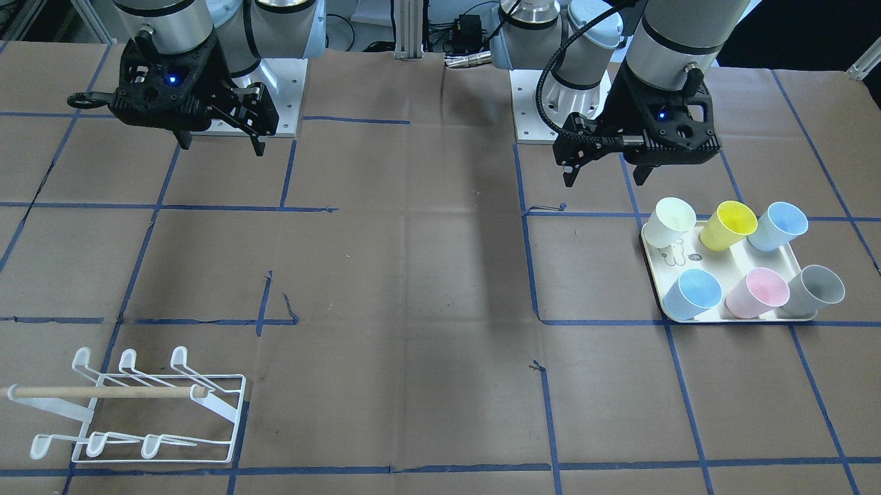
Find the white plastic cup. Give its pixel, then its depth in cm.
(670, 218), 94.3 cm
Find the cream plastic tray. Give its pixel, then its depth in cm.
(727, 264), 94.2 cm
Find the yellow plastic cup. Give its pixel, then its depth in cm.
(730, 221), 93.3 cm
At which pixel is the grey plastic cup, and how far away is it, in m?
(817, 287), 0.879 m
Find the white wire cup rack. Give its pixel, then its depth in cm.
(179, 430), 74.8 cm
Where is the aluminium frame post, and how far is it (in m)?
(408, 14), 1.090 m
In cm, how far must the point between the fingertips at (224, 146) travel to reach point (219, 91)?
11.0
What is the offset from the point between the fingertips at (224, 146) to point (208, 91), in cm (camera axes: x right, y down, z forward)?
3.7, -3.1, -11.7
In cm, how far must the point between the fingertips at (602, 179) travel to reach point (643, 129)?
12.7
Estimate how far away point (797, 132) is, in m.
1.142
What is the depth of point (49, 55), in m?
1.150
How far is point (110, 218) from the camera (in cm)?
93.4
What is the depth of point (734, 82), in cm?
121.6
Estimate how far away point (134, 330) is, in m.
0.825
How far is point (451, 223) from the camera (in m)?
0.958
